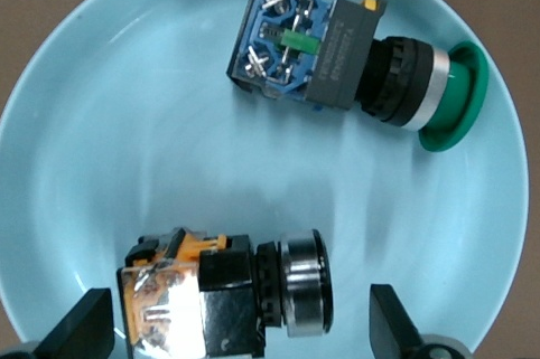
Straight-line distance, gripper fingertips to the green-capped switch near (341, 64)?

3.7 inches

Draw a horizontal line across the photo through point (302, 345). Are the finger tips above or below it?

above

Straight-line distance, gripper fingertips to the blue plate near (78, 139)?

3.3 inches

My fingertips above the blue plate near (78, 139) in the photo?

no

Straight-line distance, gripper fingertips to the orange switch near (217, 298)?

1.4 inches

